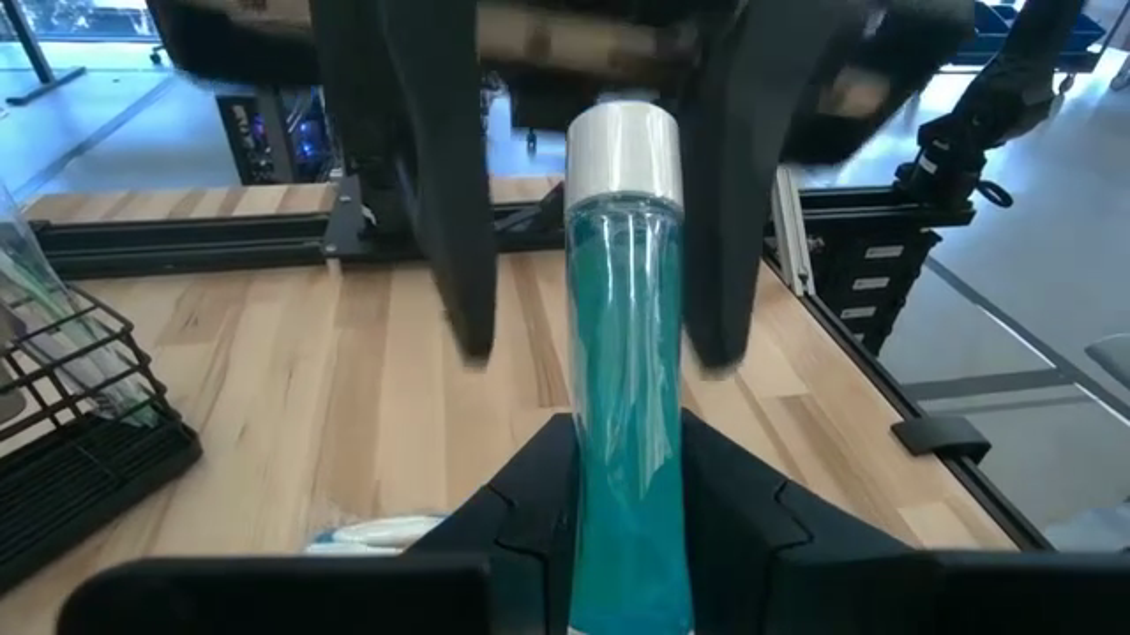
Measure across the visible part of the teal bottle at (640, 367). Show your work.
Real size ≈ 1.7 cm
Endpoints: (572, 368), (678, 367)
Size in the image = √((678 - 572)² + (368 - 367)²) = 106 px
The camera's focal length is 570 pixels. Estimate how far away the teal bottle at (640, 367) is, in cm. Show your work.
Distance = focal length × real size / size in the image = 570 × 1.7 / 106 = 9.1 cm
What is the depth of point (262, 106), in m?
1.658
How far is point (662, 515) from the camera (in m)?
0.082
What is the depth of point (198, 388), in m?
0.400
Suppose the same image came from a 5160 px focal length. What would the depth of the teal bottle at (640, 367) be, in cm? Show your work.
Distance = focal length × real size / size in the image = 5160 × 1.7 / 106 = 82.8 cm
